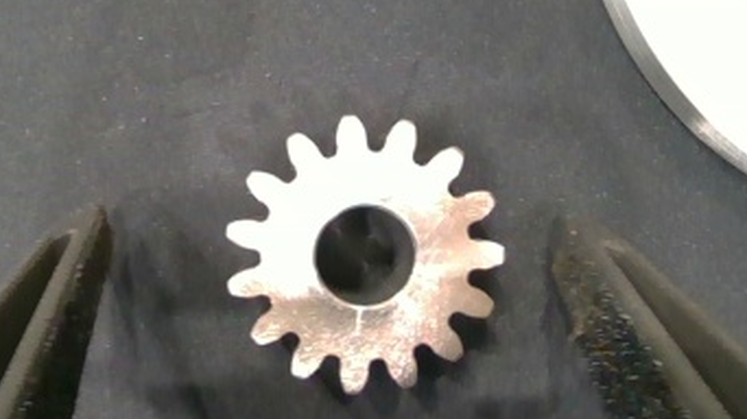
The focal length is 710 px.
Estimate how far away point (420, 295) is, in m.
0.109
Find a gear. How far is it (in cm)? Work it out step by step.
Location: (348, 328)
Opposite edges: (365, 134), (365, 382)
Size in pixels = 382 - 134 = 248 px
Real size ≈ 3.9 cm
Depth = focal length · real size / size in pixels = 710 · 3.9 / 248 = 11.2 cm
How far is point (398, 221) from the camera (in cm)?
11.0
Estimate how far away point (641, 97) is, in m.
0.129
